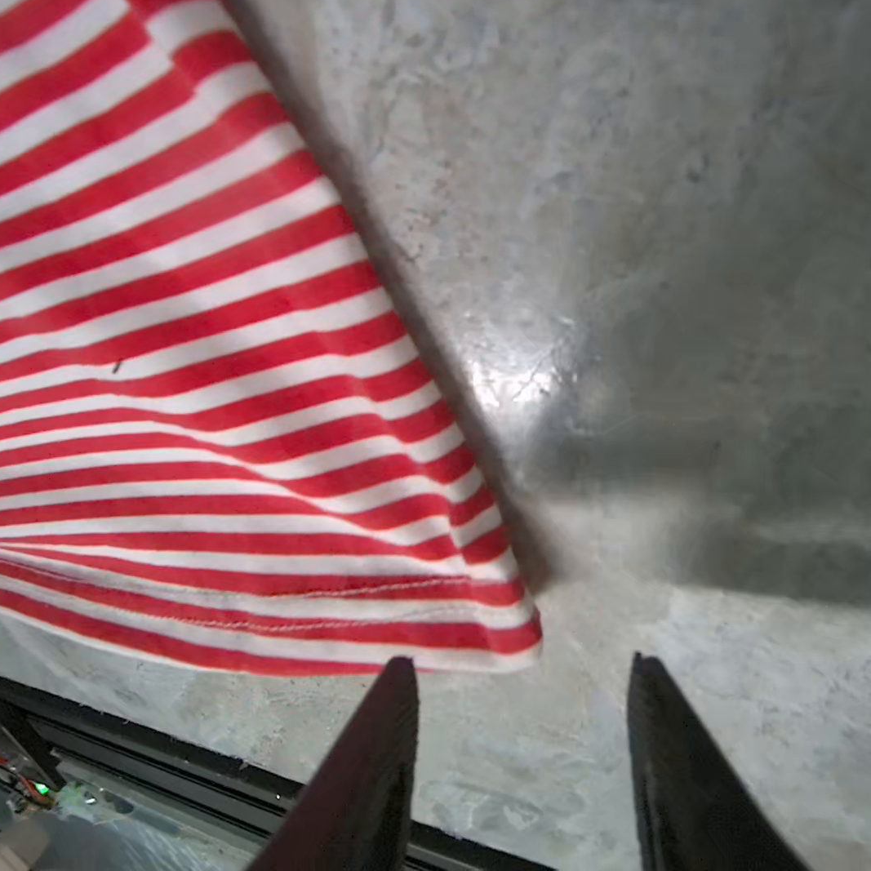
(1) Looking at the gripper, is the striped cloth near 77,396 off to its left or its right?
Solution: left
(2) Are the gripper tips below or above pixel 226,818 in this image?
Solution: above
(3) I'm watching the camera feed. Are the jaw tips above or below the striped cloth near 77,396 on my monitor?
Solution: below
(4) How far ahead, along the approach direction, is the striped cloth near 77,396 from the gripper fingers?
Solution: about 6.4cm
